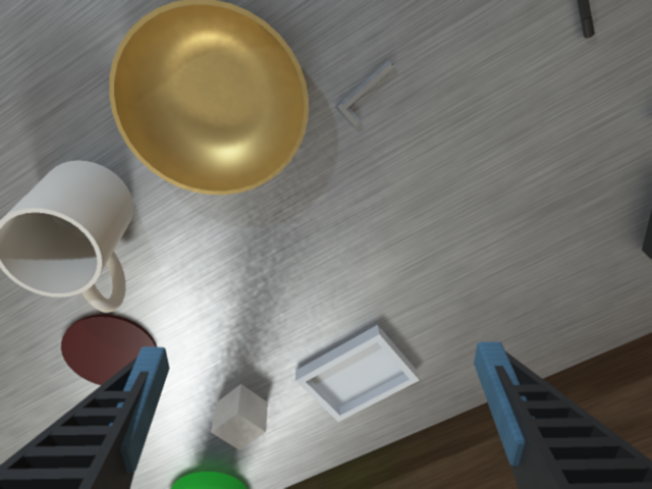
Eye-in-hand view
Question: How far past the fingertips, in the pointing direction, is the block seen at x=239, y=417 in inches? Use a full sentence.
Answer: Moving straight along its axis, the tool tip reaches the level of the block seen at x=239, y=417 after 9.3 inches.

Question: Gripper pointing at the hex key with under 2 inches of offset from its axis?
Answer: Yes.

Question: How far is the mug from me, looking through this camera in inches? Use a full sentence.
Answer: In this image, the depth of the mug is roughly 15.9 inches.

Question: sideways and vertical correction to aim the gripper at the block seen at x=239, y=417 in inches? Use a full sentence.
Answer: Getting the TCP in line with the block seen at x=239, y=417 takes 2.9 inches left and 11.5 inches down.

